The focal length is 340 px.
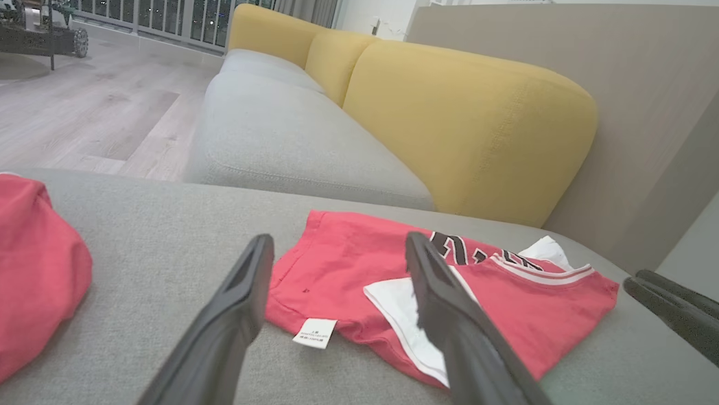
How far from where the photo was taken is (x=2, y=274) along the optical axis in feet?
0.59

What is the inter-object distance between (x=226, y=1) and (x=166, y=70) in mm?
1219

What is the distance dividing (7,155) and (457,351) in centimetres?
147.7

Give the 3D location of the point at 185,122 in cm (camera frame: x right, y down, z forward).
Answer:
(-92.5, -42.7, 173.0)

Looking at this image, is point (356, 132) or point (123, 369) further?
point (356, 132)

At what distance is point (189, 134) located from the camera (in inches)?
62.19

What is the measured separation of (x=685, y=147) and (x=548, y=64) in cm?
46.1

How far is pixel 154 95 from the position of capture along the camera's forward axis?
78.54 inches

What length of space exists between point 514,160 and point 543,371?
59.2 cm

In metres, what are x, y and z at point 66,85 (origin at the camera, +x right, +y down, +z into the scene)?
(-1.602, -0.647, 1.702)

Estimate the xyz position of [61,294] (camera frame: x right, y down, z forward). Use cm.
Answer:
(-19.1, 5.9, 19.5)

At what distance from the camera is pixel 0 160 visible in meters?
0.93

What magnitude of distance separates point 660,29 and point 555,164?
37.0cm

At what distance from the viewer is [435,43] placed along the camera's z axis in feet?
5.41

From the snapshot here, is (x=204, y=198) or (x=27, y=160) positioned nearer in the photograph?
(x=204, y=198)

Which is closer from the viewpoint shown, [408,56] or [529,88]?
[529,88]

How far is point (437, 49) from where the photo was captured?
117.2cm

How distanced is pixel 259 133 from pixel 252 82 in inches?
23.79

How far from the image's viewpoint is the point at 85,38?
7.688ft

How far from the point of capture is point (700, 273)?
843 mm

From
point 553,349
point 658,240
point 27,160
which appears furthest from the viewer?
point 27,160

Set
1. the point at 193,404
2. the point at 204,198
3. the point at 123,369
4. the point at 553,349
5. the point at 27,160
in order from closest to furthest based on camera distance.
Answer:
the point at 193,404 < the point at 123,369 < the point at 553,349 < the point at 204,198 < the point at 27,160

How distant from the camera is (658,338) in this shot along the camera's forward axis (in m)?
0.45
